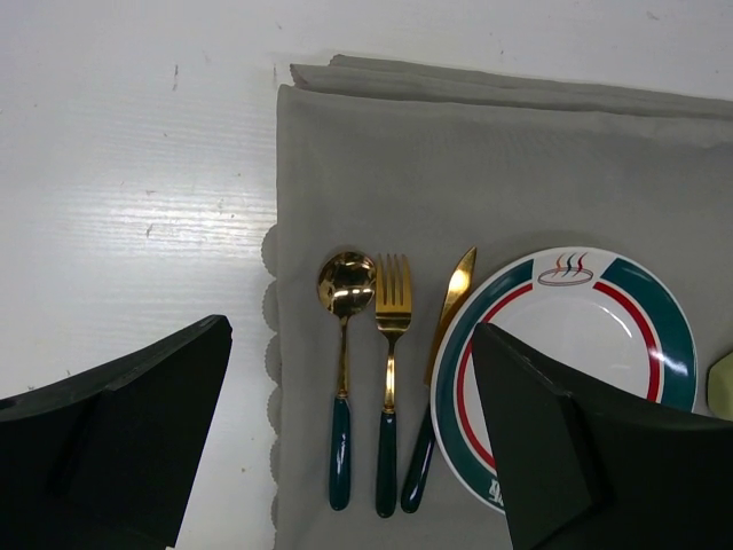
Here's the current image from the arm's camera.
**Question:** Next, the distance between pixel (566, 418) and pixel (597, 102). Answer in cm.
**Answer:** around 29.7 centimeters

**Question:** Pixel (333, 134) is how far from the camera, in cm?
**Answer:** around 27.7 centimeters

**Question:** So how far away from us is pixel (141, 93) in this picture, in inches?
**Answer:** around 11.4 inches

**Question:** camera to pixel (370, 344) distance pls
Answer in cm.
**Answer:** around 31.3 centimeters

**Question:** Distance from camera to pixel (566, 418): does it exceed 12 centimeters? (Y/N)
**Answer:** N

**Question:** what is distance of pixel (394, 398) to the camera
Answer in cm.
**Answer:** around 31.8 centimeters

